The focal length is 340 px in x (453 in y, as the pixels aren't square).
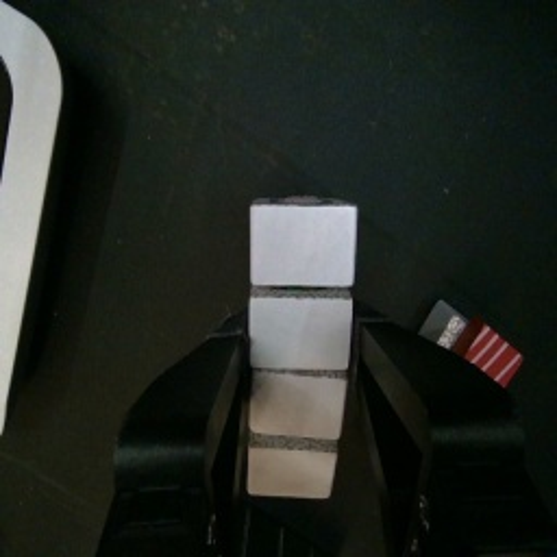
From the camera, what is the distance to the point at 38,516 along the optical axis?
23.4 cm

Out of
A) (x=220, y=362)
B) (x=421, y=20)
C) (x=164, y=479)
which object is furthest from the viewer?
(x=421, y=20)

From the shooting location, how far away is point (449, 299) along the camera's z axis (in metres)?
0.18

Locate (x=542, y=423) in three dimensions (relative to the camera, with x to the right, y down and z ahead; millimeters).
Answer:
(152, 62, 194)

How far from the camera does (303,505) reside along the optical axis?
8.75 inches

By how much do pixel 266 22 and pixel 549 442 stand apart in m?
0.23

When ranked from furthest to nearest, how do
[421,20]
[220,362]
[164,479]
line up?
[421,20]
[220,362]
[164,479]

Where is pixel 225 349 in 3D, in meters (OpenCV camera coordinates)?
(-0.017, 0.016, 0.108)

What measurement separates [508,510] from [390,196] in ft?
0.42

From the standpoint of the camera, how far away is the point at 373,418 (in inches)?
4.53

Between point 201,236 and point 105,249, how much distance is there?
0.186ft

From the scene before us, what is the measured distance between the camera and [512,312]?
183 millimetres

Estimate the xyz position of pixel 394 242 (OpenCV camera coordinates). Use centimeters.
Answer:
(6.2, -1.5, 18.1)

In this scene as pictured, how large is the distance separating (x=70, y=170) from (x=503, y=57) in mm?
225

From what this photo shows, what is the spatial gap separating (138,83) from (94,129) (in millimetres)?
31

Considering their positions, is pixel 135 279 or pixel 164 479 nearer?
pixel 164 479

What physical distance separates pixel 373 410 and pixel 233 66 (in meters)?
0.14

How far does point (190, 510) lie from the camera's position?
0.07 m

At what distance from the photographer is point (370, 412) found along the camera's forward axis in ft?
0.38

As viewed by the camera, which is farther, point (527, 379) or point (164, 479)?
point (527, 379)

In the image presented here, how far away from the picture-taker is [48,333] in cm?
20.7

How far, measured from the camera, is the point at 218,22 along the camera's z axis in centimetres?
16.6

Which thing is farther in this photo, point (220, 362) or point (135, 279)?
point (135, 279)
